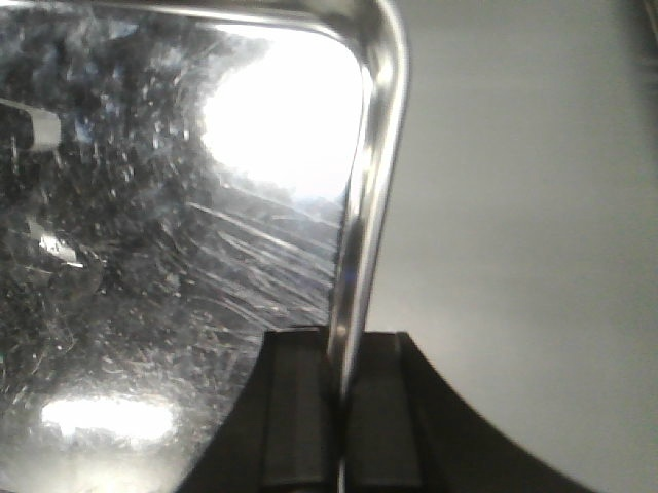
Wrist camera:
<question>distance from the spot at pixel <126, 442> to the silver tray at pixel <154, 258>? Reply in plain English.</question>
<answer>The distance from the spot at pixel <126, 442> to the silver tray at pixel <154, 258> is 2.3 inches.</answer>
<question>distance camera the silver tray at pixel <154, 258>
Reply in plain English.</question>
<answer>From where the picture was taken, the silver tray at pixel <154, 258> is about 6.7 inches away.</answer>
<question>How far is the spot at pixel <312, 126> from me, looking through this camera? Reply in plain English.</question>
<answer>The camera sees the spot at pixel <312, 126> at a depth of 6.3 inches.</answer>
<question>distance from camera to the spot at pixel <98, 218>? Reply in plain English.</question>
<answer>From the viewpoint of this photo, the spot at pixel <98, 218> is 6.8 inches away.</answer>
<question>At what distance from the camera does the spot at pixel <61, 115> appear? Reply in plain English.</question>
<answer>Measured from the camera, the spot at pixel <61, 115> is 6.7 inches away.</answer>
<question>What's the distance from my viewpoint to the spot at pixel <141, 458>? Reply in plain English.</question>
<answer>The camera sees the spot at pixel <141, 458> at a depth of 6.4 inches.</answer>
